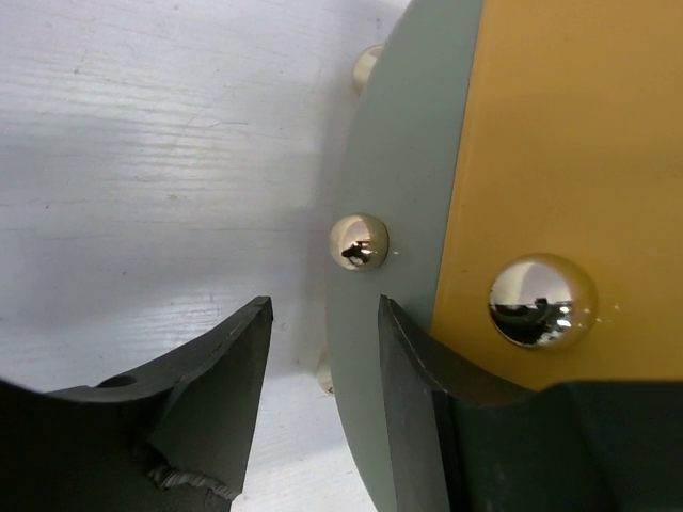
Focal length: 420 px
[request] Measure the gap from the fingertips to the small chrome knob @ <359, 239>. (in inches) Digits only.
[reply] 1.1
